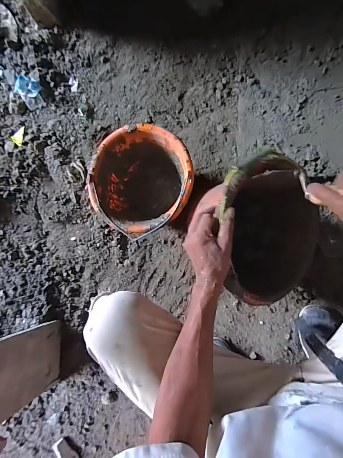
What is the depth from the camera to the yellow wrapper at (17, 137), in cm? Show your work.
Opposite edges: (20, 127), (20, 146)
True size parallel to the image plane ≈ 6.1 cm
Size in pixels = 146 − 127 = 19 px
Focal length ≈ 270 px
Distance = focal length × true size ÷ size in pixels = 270 × 6.1 ÷ 19 = 86.7 cm
